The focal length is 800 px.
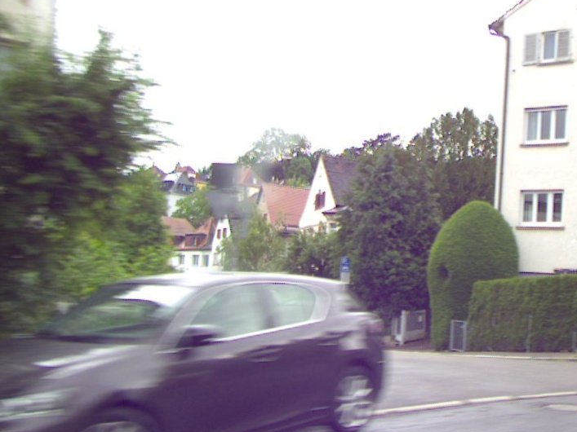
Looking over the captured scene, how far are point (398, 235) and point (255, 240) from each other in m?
35.7

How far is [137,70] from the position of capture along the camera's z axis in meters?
10.6

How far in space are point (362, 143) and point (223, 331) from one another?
36.0 m

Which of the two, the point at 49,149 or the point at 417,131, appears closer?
the point at 49,149

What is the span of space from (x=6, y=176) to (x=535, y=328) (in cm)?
1576

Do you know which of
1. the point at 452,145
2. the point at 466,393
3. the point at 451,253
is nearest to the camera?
the point at 466,393

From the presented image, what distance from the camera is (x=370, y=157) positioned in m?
39.5

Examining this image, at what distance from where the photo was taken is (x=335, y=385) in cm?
719

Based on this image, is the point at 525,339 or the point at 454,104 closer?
the point at 525,339

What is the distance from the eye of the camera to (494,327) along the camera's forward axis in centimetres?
2406

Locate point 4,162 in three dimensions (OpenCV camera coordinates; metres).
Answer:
(-3.92, -0.70, 11.73)

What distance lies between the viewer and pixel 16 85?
11.6m

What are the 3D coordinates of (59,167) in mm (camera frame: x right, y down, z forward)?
(-2939, -598, 10874)

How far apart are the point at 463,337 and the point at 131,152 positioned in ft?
55.2

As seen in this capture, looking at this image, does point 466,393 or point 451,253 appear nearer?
point 466,393

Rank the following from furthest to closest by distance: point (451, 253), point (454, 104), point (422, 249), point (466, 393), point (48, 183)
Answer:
point (454, 104)
point (422, 249)
point (451, 253)
point (48, 183)
point (466, 393)

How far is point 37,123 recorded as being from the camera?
10.7 meters

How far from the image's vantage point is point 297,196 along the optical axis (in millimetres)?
78849

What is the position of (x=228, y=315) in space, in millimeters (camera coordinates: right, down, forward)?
(-483, 798, 6758)

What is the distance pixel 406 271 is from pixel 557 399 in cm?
2477

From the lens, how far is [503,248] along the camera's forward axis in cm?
2807

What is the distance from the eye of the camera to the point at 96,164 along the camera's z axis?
1134 cm

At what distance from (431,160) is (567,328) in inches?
850
